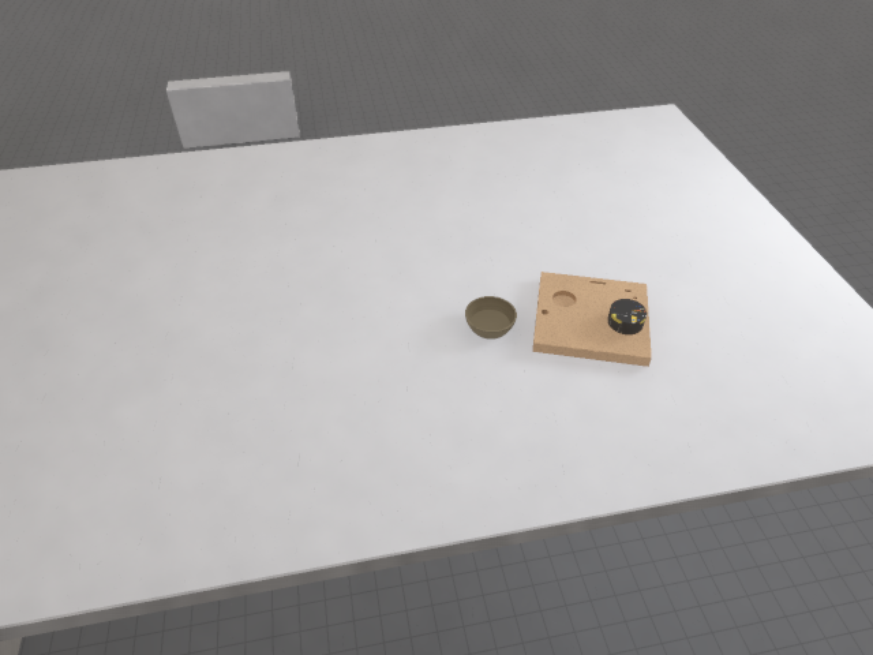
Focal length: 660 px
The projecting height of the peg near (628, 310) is 22 millimeters.
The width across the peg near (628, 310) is 48 millimeters.
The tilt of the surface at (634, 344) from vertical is 90°.
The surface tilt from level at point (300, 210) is 0°.
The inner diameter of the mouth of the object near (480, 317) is 66 millimeters.
